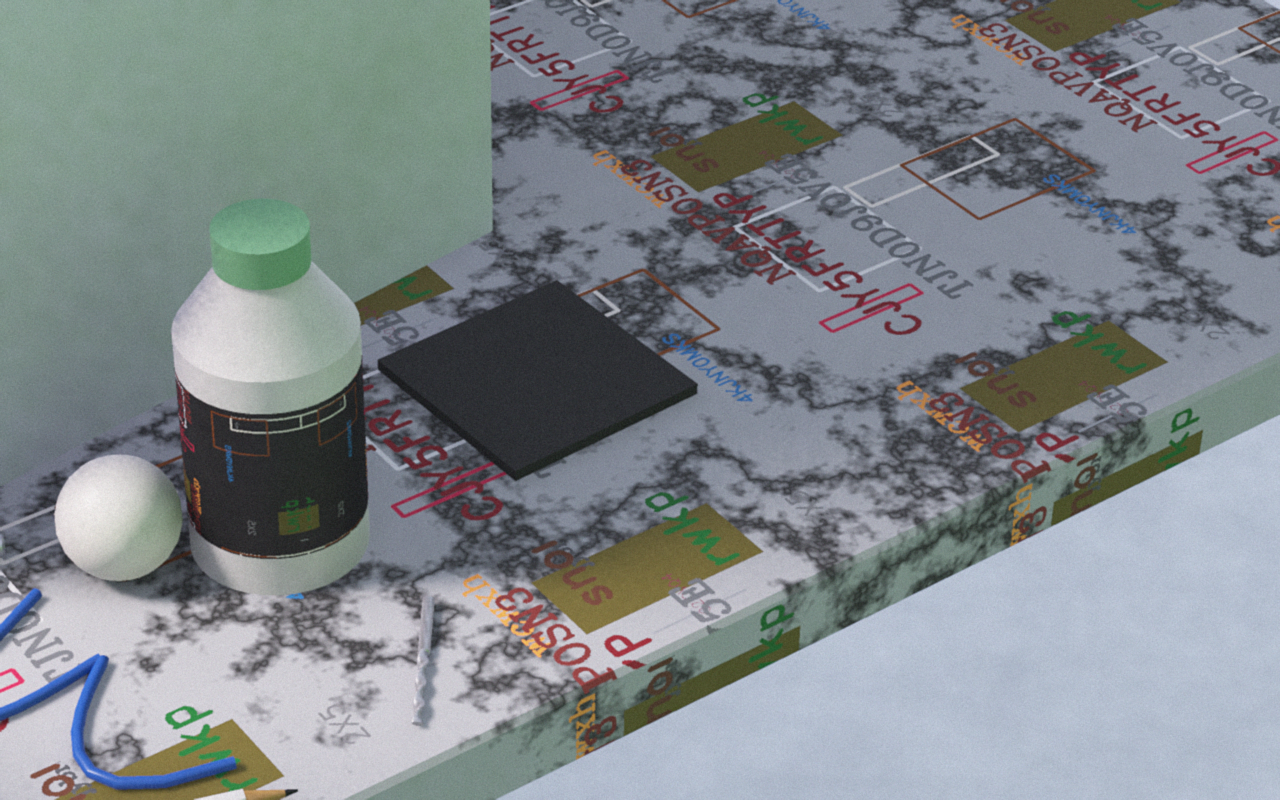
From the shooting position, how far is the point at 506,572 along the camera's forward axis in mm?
1019

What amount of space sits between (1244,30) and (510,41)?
300 millimetres

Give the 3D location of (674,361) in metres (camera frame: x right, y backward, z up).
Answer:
(0.012, -1.111, 0.013)

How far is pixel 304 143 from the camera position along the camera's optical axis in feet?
3.544

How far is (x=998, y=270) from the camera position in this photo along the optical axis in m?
1.159

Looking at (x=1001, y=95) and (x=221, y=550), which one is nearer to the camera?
(x=221, y=550)

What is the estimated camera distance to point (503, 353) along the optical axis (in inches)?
43.53

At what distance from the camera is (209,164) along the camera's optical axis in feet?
3.451

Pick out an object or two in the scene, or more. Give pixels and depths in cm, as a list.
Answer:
- ball (118, 517): 98.6 cm

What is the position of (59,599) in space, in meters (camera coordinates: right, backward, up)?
(-0.183, -1.004, -0.063)

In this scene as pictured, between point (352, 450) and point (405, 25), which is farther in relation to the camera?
point (405, 25)

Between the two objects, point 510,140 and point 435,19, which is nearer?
point 435,19

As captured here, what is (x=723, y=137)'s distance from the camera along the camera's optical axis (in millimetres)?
1228

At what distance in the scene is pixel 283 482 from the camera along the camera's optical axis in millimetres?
981

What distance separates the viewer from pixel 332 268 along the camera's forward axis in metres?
1.119

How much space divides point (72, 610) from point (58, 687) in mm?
39

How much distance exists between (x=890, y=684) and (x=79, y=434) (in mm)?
1297

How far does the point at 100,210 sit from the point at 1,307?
0.045 meters
